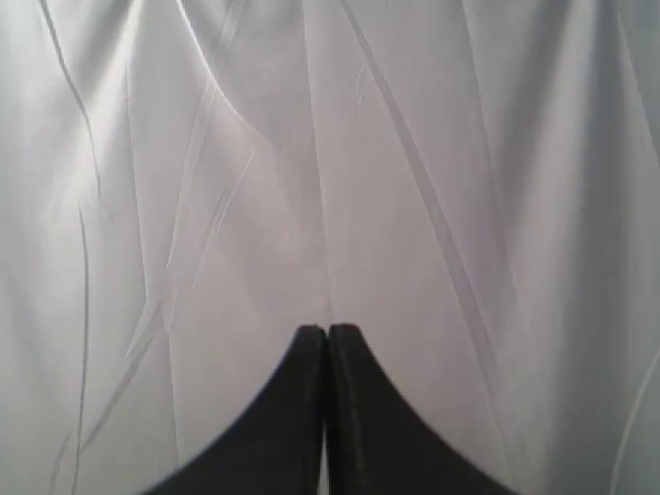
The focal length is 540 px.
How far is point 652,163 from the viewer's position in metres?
0.67

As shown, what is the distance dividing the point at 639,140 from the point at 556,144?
0.10 meters

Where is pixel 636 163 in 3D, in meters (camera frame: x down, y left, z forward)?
(-0.103, -0.375, 0.670)

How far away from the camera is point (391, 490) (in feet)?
0.21

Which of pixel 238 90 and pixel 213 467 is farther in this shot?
pixel 238 90

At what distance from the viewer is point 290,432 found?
0.253 feet

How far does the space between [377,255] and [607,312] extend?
0.981 ft

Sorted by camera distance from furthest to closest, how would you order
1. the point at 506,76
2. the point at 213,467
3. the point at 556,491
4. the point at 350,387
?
the point at 556,491 > the point at 506,76 > the point at 350,387 > the point at 213,467

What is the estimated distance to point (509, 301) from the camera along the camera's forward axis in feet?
2.31

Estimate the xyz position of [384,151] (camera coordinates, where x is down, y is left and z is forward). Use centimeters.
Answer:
(-12.4, -7.0, 69.4)

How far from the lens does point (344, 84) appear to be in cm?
69.3

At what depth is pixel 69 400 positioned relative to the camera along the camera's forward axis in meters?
0.73

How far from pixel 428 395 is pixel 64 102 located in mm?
611

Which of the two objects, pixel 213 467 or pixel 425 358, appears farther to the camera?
pixel 425 358

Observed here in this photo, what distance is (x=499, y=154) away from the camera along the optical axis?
68.9cm

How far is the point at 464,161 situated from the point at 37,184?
1.832 ft

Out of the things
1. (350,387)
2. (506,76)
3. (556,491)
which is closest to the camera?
(350,387)

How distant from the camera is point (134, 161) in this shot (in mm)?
714

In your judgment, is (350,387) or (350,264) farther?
(350,264)

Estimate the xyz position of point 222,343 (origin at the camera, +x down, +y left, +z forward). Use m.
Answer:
(0.125, 0.140, 0.719)

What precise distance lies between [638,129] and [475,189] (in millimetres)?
205

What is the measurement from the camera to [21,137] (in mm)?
716

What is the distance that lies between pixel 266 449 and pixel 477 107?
677 mm
